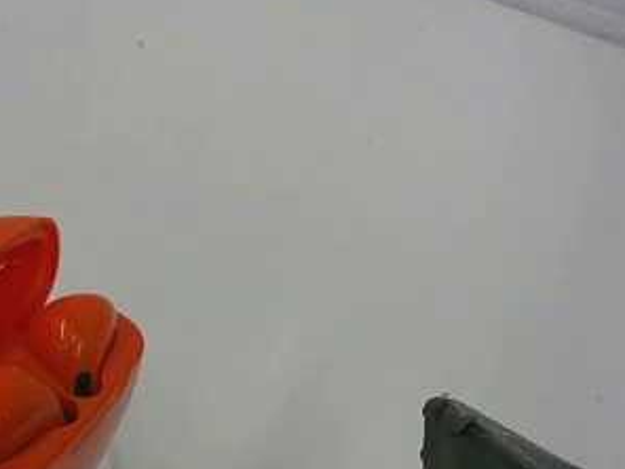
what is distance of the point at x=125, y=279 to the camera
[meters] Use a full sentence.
The z-distance from the camera to the point at x=125, y=279 is 0.339 m.
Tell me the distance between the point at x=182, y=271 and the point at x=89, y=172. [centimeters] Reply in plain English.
Straight-line distance, the point at x=182, y=271 to the point at x=89, y=172: 7.0 cm.
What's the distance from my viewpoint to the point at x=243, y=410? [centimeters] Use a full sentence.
The camera sees the point at x=243, y=410 at a depth of 31.0 cm.
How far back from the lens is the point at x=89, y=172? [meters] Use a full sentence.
Looking through the camera, the point at x=89, y=172 is about 0.374 m away.
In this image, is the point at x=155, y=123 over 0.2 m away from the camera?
yes
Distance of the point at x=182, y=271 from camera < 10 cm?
no
